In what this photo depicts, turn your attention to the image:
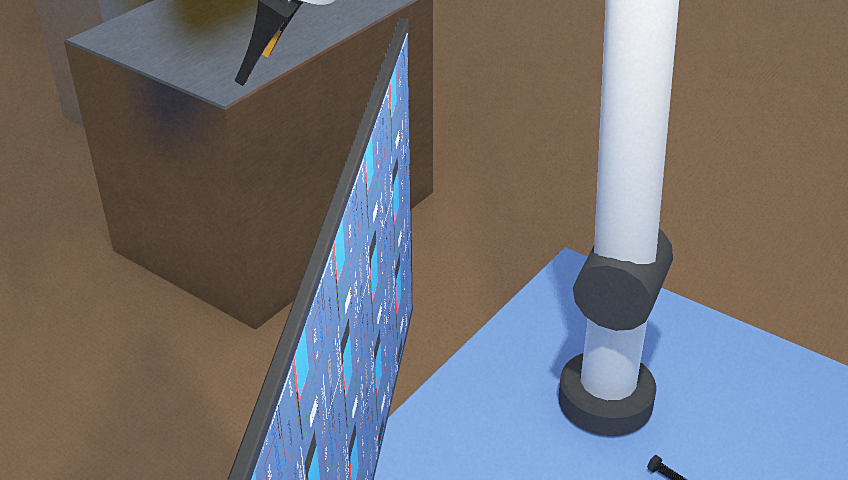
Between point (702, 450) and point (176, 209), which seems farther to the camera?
point (176, 209)

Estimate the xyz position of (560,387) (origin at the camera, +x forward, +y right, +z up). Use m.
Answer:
(1.110, 0.145, -0.157)

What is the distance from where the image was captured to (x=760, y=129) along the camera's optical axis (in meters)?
2.825

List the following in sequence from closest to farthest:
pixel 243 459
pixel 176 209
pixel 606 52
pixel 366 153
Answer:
1. pixel 243 459
2. pixel 366 153
3. pixel 606 52
4. pixel 176 209

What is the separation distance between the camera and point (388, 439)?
1.088 meters

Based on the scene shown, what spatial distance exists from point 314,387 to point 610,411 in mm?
543

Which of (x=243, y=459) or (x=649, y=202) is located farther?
(x=649, y=202)

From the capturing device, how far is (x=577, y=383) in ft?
3.618

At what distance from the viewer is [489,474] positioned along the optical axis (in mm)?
1051

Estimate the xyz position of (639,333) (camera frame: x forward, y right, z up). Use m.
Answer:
(1.035, 0.214, -0.093)

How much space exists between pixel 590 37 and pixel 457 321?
1398 millimetres

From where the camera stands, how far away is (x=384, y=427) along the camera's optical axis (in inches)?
35.59

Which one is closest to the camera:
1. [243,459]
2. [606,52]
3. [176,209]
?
[243,459]

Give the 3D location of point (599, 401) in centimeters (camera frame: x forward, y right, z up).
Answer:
(108.2, 18.2, -16.7)

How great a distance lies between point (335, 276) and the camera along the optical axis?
63.4 centimetres

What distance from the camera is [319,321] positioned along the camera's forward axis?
1.964 ft

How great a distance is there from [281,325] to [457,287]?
0.395 m

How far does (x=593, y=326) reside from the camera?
1041mm

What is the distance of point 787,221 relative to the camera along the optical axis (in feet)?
8.175

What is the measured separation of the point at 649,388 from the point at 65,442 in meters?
1.267

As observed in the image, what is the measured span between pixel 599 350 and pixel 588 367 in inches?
1.32

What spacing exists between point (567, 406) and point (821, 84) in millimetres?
2255

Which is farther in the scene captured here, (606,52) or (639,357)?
(639,357)
